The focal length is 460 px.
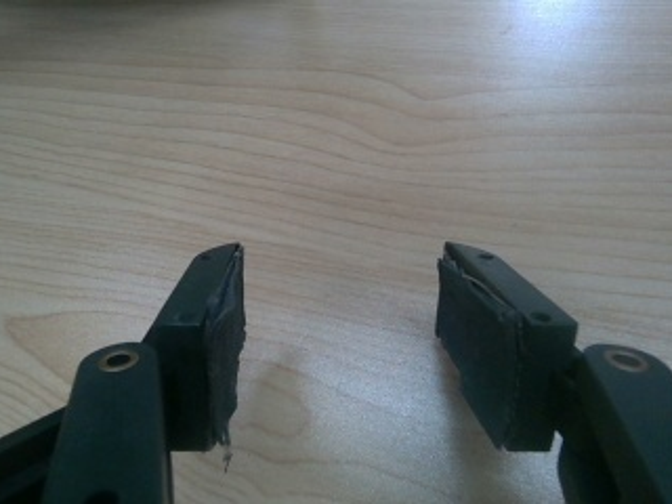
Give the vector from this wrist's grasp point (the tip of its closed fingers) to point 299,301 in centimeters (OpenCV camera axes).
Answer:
(-1.1, 0.7, 1.5)

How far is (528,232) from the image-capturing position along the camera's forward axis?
131mm

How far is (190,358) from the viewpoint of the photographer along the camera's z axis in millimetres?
69

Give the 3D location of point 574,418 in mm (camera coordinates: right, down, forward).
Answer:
(34, 24, 68)

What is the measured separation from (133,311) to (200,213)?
0.129ft

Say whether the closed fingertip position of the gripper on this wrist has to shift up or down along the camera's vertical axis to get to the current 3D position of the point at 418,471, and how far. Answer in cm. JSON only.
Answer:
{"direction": "down", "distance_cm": 4.1}

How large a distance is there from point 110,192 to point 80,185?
1.5 cm

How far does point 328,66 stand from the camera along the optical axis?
0.619ft

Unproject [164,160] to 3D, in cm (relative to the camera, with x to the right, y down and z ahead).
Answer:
(-6.5, -3.5, 17.0)

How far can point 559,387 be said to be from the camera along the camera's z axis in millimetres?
70

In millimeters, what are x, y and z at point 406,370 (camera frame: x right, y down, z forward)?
(17, 29, 113)

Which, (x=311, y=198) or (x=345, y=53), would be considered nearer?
(x=311, y=198)

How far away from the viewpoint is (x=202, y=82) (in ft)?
0.641

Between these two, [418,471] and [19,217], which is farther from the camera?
[19,217]

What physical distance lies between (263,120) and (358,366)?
0.344 ft

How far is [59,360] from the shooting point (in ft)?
0.416

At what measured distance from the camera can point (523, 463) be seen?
3.83 inches

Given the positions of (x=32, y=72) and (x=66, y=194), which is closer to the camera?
(x=66, y=194)

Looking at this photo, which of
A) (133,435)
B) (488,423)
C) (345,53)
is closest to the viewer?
(133,435)

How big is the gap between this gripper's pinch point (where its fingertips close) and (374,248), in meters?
0.025

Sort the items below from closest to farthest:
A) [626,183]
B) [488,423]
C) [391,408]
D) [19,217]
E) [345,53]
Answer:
1. [488,423]
2. [391,408]
3. [626,183]
4. [19,217]
5. [345,53]

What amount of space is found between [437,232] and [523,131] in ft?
0.162

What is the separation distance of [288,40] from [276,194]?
9.2cm

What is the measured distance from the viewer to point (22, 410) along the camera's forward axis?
11.9 cm

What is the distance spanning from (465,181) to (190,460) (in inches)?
4.32

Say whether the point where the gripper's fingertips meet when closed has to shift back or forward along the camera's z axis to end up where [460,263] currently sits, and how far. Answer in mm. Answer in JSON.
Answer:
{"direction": "back", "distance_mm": 20}

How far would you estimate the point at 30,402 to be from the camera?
12.0 centimetres
